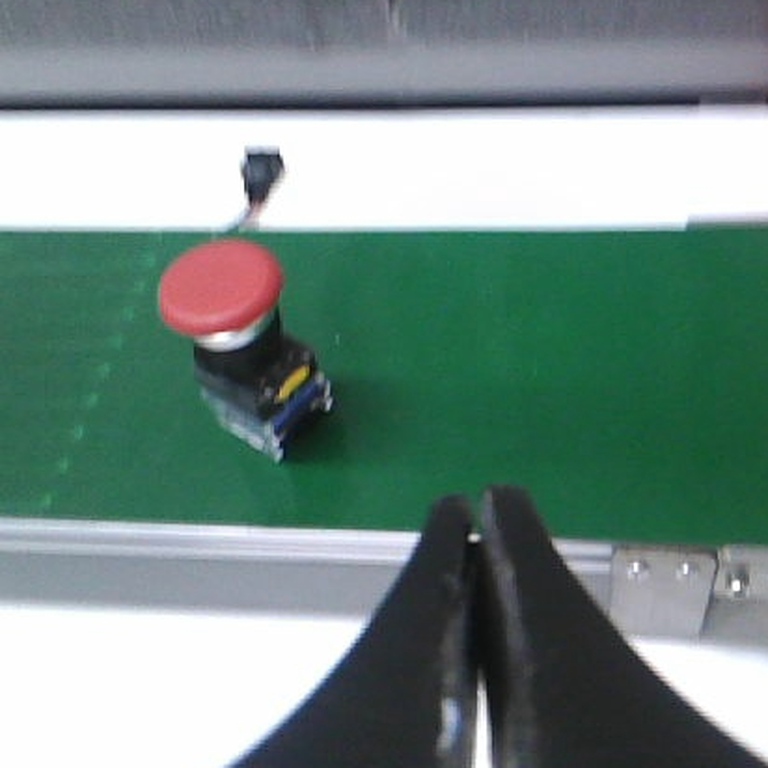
Operator: Does the red button fit in 2.1cm of space side to side?
Robot: No.
Operator: Measure the red button at 222,284 to the green conveyor belt at 694,386, straight line. In centimetres, please. Digits only.
Robot: 17.0
